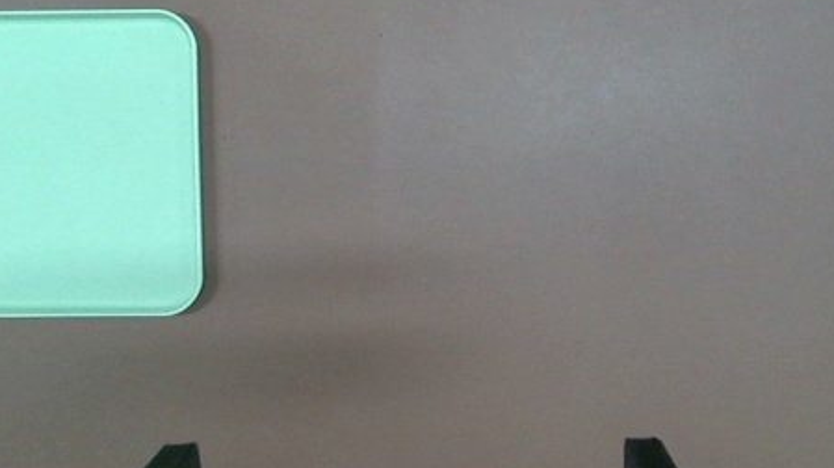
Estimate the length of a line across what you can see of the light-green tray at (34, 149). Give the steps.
Physical size ≈ 26.7 cm
Opposite edges: (32, 13), (32, 314)
Apparent size = 314 - 13 = 301 px
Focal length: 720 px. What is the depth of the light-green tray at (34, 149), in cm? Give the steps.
Depth = focal length * physical size / apparent size = 720 * 26.7 / 301 = 63.9 cm
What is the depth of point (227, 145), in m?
0.633
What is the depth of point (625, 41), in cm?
62.7
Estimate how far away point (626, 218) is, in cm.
63.5
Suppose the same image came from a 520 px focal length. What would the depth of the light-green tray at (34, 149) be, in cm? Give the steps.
Depth = focal length * physical size / apparent size = 520 * 26.7 / 301 = 46.1 cm
